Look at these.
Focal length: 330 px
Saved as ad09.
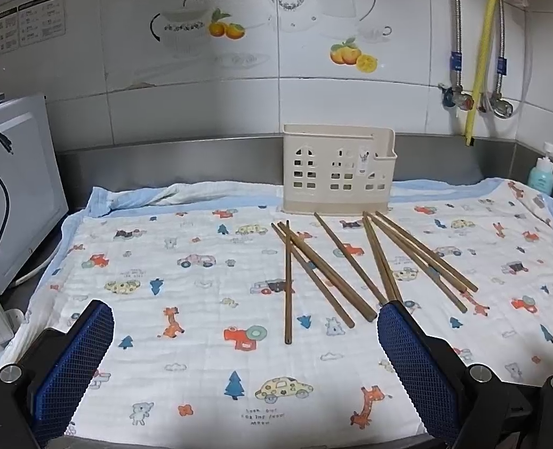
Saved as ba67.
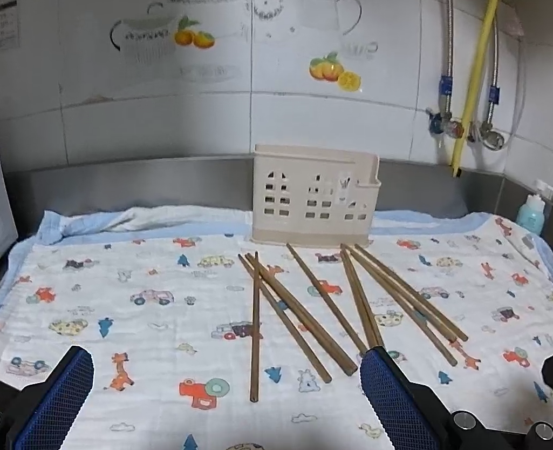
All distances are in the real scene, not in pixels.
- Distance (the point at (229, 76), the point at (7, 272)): 47.4 cm
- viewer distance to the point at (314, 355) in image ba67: 31.6 cm
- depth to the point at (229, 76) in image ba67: 51.4 cm
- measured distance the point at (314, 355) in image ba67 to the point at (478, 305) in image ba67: 27.4 cm
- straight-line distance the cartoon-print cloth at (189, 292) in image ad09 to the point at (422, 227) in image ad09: 39.4 cm
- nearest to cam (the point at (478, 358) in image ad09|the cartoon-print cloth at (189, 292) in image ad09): The point at (478, 358) in image ad09
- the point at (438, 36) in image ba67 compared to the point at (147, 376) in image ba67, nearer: The point at (147, 376) in image ba67
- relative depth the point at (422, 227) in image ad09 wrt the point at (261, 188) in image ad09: -9.3 cm
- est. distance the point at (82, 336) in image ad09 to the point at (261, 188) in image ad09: 55.3 cm
